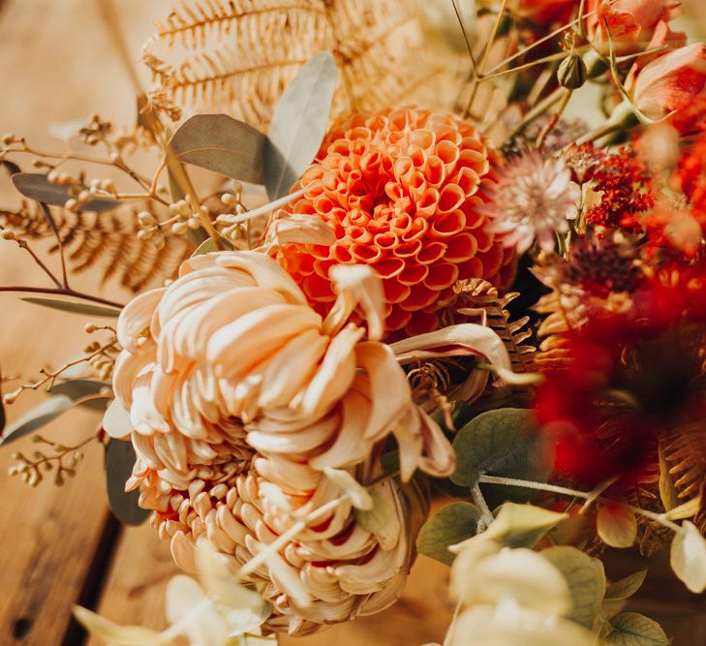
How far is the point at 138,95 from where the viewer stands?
0.38 meters

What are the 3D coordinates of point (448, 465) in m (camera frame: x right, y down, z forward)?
(0.03, 0.05, 0.23)

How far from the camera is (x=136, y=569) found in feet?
1.63

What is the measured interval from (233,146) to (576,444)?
237mm

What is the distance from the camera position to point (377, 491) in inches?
10.6

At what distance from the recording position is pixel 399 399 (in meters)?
0.23

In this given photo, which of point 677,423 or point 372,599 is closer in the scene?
point 677,423

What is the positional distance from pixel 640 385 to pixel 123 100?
0.67 meters

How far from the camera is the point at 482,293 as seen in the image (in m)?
0.31

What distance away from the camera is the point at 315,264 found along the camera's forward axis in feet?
1.03

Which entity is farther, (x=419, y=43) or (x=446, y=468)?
(x=419, y=43)

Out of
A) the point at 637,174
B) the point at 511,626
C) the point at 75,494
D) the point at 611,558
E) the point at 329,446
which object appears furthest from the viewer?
the point at 75,494

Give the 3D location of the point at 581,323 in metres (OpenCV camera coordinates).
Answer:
(0.09, 0.00, 0.25)

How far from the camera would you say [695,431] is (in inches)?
10.4

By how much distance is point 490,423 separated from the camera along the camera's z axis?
297mm

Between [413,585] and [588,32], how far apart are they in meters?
0.36

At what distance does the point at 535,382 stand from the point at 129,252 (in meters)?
0.28

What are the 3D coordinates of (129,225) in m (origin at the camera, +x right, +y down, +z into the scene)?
(-0.14, -0.06, 0.43)

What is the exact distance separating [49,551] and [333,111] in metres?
0.39

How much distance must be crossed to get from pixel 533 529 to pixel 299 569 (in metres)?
0.10

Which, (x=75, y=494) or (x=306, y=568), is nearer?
(x=306, y=568)

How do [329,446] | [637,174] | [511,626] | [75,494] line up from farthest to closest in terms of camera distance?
[75,494] → [637,174] → [329,446] → [511,626]

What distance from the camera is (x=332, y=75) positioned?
36 centimetres
